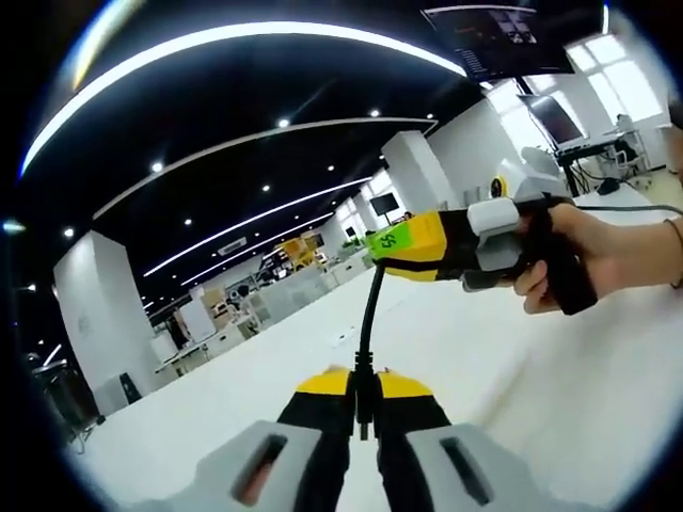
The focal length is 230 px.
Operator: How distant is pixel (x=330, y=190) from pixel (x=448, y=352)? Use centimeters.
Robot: approximately 553.8 cm
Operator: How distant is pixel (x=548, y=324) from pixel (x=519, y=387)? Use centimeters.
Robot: approximately 8.8 cm
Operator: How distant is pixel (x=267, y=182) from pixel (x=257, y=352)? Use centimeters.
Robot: approximately 409.0 cm
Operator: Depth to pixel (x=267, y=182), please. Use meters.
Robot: approximately 3.962 m
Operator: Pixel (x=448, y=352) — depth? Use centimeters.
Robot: approximately 24.1 cm
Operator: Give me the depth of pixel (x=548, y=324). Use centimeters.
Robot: approximately 17.1 cm
